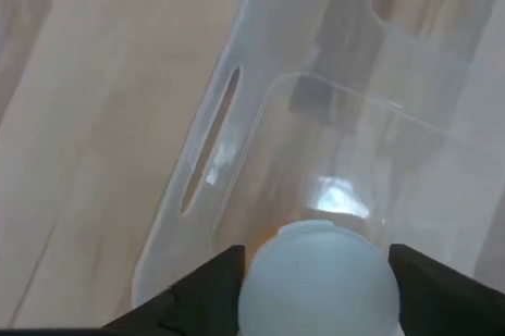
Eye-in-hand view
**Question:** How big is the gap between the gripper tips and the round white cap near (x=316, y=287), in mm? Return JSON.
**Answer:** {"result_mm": 17}

